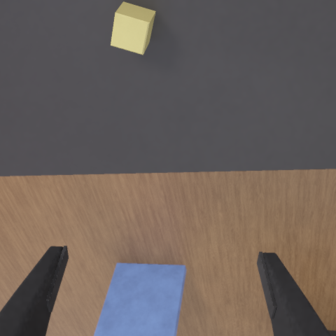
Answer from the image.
distance camera to the surface at [267, 220] - 5.6 feet
the block at [132, 28] distance from viewpoint - 0.9 feet
the surface at [120, 321]–the block at [132, 28] distance - 5.7 feet
the surface at [271, 8] range from camera - 0.9 feet
the surface at [212, 248] depth value - 6.2 feet
the surface at [133, 157] depth from viewpoint - 1.2 feet
the surface at [215, 185] observed depth - 5.3 feet
